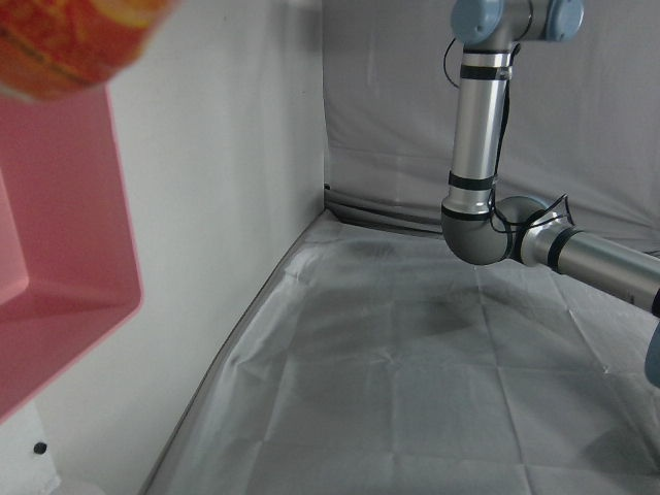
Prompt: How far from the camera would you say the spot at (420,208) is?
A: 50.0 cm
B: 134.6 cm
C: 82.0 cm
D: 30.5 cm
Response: B: 134.6 cm

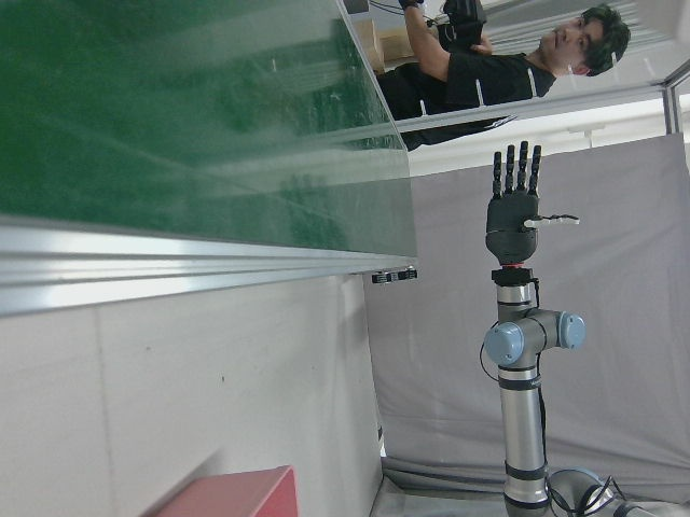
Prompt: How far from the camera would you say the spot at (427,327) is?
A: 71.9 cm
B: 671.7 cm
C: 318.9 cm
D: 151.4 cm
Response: D: 151.4 cm

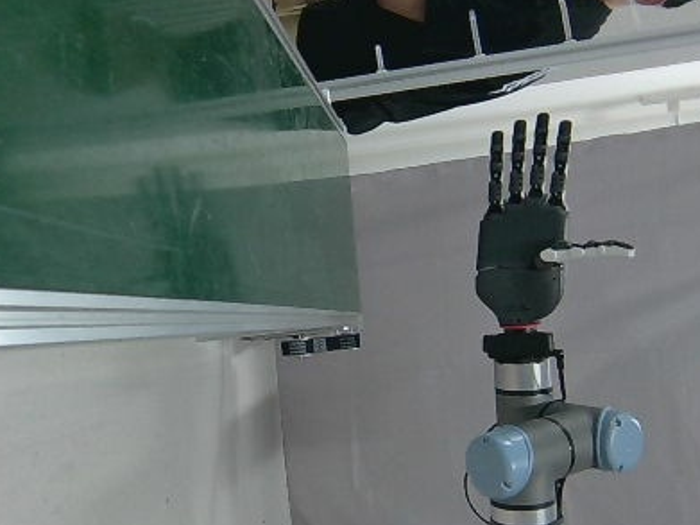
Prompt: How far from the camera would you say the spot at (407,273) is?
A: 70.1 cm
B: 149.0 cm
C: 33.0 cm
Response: B: 149.0 cm

